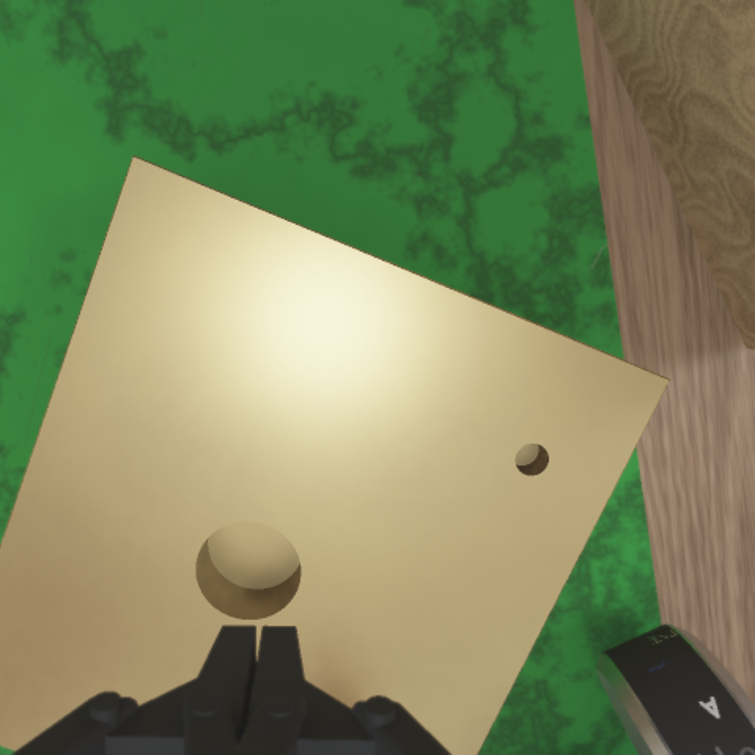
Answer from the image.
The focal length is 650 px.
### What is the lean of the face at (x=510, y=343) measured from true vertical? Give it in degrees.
90°.

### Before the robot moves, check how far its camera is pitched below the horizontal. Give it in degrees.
79°.

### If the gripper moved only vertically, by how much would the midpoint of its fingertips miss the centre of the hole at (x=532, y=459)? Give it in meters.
0.076m.

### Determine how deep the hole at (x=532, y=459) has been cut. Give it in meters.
0.010m.

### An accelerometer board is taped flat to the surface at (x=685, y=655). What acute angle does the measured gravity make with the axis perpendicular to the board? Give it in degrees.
87°.

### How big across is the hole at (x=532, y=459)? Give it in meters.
0.010m.

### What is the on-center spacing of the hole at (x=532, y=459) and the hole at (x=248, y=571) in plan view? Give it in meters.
0.094m.

